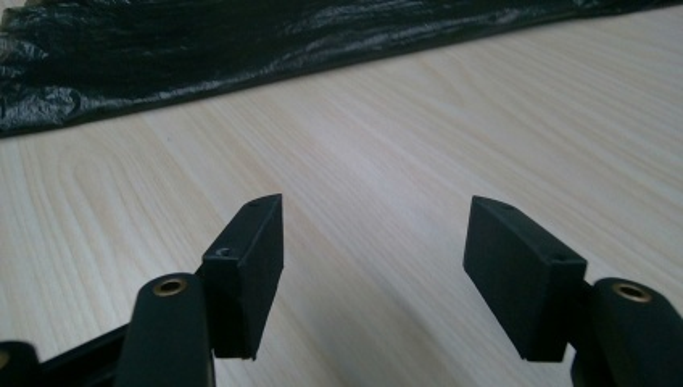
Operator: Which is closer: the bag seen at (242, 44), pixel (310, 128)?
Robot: Pixel (310, 128)
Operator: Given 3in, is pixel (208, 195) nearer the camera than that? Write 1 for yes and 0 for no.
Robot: 0
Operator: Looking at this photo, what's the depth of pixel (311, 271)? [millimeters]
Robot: Roughly 132mm
